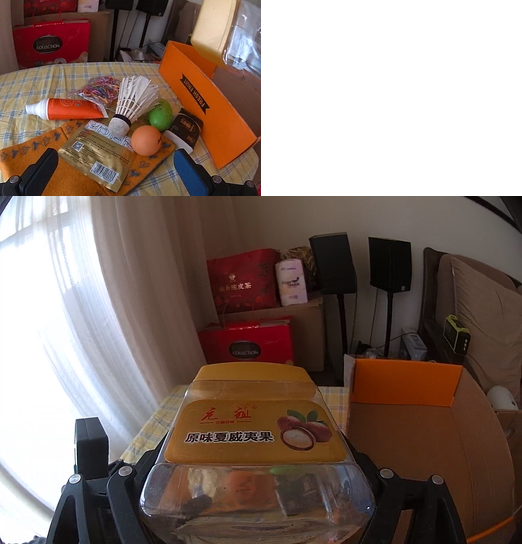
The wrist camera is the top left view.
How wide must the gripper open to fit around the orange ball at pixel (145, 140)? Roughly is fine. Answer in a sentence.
The estimated width of the orange ball at pixel (145, 140) is 0.04 m.
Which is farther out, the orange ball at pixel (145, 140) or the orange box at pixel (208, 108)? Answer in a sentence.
In this photo, of the orange ball at pixel (145, 140) and the orange box at pixel (208, 108), the more distant one is the orange box.
